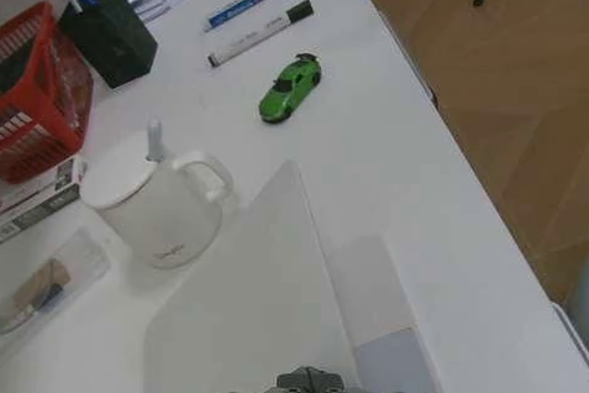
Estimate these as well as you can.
teleop here, will the white lidded mug fit between the pads at 20 cm open? Answer yes or no.
Yes.
Between the white lidded mug and the green toy car, which is further from where the shot was taken?
The green toy car.
